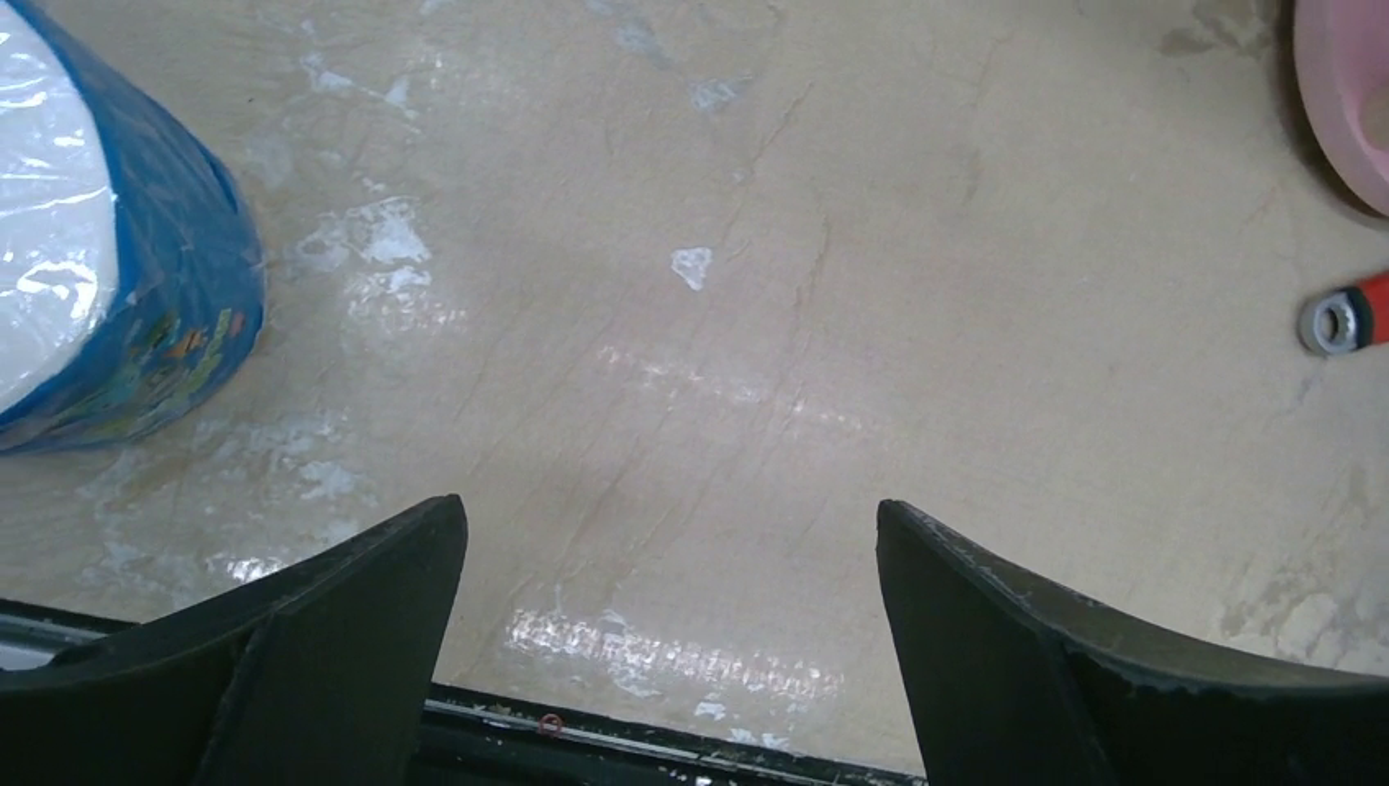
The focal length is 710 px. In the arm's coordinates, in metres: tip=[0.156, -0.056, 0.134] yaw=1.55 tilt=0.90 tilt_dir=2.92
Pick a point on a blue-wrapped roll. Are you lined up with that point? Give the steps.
Blue-wrapped roll: pixel (131, 262)
Going straight down, the gripper lands at: (599, 470)
Error right in the picture ≈ -0.112 m
Error up in the picture ≈ 0.052 m
Picture right, in the arm's axes = (cos(yaw), sin(yaw)) = (cos(1.55), sin(1.55)) = (0.021, 1.000)
Picture up, in the arm's axes = (-sin(yaw), cos(yaw)) = (-1.000, 0.021)
Move = error right × picture right + error up × picture up = -0.112 × (0.021, 1.000) + 0.052 × (-1.000, 0.021) = (-0.054, -0.111) m
New position = tip + move = (0.156, -0.056) + (-0.054, -0.111) = (0.102, -0.167) m
Distance to move = √((-0.054)² + (-0.111)²) = 0.123 m
Lined up (within 0.02 m)? 0.123 ≥ 0.02, so no
